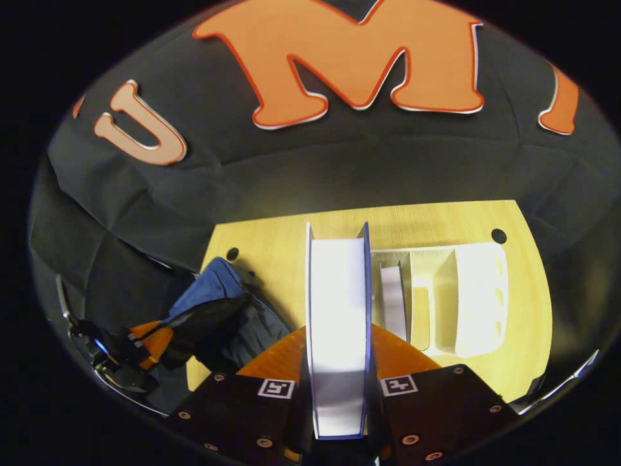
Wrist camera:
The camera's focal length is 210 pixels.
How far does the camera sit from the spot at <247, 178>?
I'd estimate 50.3cm.
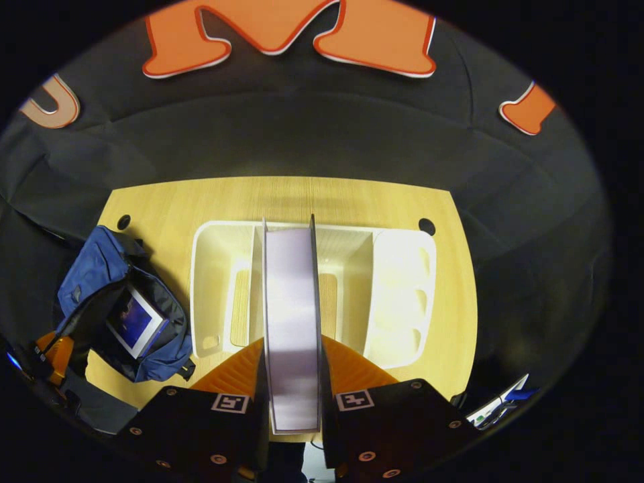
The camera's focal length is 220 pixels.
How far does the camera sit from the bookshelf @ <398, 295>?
I'd estimate 28.7cm.
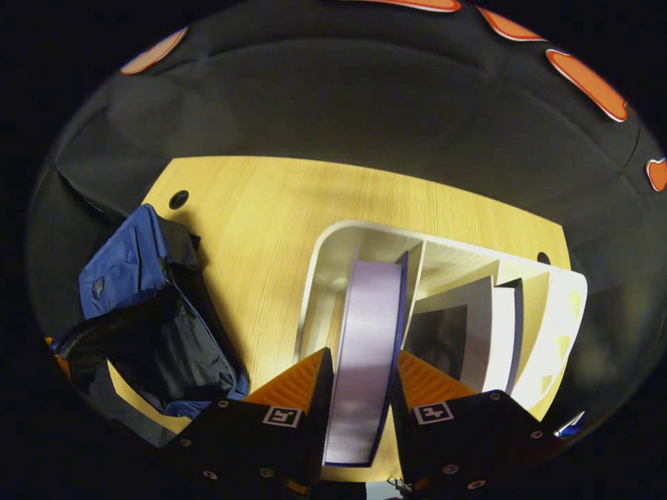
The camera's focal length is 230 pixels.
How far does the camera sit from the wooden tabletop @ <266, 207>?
I'd estimate 39.6cm.
